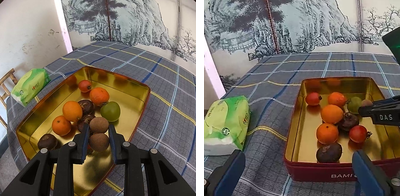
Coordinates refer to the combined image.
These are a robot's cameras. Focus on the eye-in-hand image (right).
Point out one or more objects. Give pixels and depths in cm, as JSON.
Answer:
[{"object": "checked tablecloth", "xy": [275, 101], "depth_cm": 36.2}, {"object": "green tissue pack", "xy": [225, 125], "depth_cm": 25.5}, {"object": "painted screen", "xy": [300, 14], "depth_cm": 73.2}, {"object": "tin", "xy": [344, 175], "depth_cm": 17.5}]

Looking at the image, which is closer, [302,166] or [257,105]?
[302,166]

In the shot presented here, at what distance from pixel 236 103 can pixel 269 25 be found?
63.5 cm

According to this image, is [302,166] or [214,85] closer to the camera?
[302,166]

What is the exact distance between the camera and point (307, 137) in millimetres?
271

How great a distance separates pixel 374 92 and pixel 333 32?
58.0 centimetres

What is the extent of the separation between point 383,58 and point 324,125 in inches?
20.84

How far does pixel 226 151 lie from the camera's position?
0.809 ft

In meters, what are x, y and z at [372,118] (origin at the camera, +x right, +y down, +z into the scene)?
(0.084, 0.023, 0.164)

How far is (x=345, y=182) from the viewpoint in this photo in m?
0.185

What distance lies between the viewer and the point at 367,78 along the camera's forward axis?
34.1cm

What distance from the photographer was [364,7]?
2.191ft

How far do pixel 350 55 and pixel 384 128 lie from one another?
1.564 ft

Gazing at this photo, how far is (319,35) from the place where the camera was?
31.34 inches

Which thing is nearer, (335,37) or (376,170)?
(376,170)

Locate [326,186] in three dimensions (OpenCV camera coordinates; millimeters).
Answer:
(36, 126, 185)

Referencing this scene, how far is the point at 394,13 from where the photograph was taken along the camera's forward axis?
63.1 centimetres

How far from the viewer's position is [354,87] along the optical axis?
362mm
